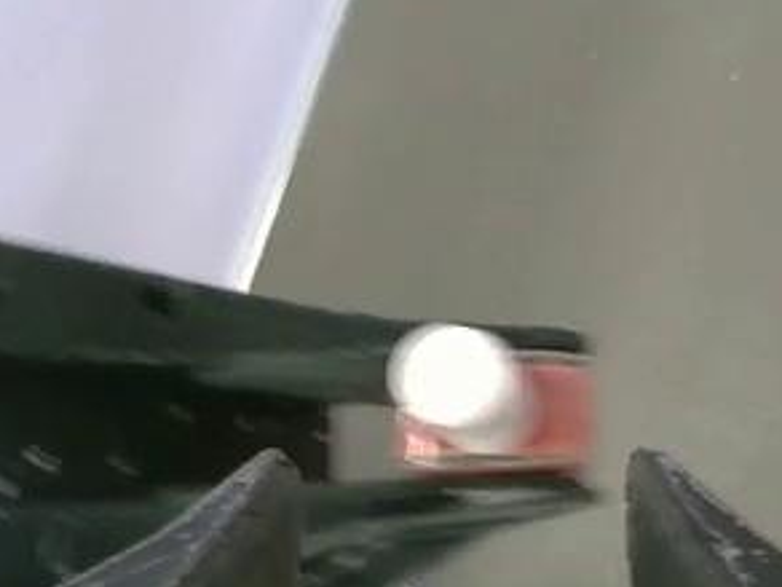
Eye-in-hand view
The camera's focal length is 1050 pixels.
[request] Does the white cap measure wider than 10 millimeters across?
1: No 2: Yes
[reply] 2
